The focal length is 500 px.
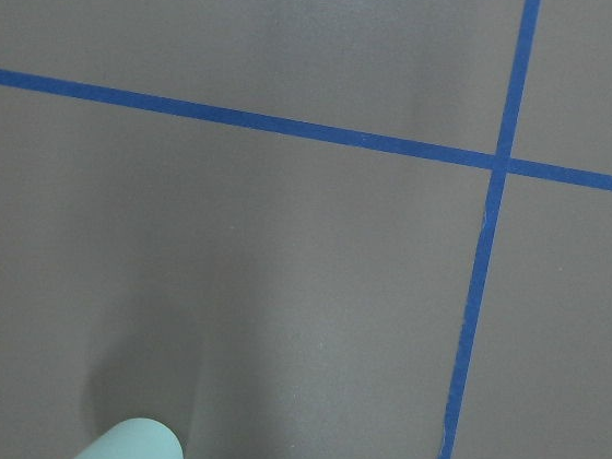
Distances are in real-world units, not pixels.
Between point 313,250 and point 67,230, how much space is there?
165 millimetres

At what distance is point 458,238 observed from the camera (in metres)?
0.339

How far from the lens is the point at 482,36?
330 mm

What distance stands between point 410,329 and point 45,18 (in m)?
0.317

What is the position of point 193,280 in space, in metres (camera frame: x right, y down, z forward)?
(-0.075, 0.034, 0.338)

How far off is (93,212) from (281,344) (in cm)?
15.4

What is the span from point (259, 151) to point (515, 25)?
187 mm

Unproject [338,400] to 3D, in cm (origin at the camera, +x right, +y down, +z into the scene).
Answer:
(2.2, 11.7, 34.5)

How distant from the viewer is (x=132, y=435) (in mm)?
308

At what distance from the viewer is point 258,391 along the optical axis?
34.4 cm

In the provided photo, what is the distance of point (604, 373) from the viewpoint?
13.65 inches

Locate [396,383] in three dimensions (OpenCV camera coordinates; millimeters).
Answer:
(62, 105, 345)

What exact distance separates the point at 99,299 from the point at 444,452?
257 mm

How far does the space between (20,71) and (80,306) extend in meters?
0.160

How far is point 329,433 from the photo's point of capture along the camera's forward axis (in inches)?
13.66

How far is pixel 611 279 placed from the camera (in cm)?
34.2

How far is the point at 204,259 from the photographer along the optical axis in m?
0.338

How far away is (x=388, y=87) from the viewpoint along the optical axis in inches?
13.06
